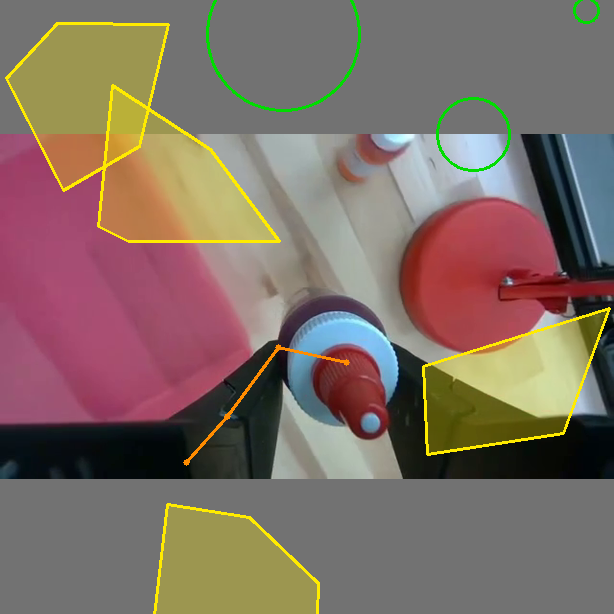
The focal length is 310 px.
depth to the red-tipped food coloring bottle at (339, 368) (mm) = 72
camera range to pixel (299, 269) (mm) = 291
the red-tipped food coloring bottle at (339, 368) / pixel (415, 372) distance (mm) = 23
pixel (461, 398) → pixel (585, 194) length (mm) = 359
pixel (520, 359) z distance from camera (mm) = 334
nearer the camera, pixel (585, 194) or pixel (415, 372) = pixel (415, 372)
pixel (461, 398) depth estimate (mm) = 67
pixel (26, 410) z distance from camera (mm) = 282
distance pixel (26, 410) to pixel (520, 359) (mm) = 493
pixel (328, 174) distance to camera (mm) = 280
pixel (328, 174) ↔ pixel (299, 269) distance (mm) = 89
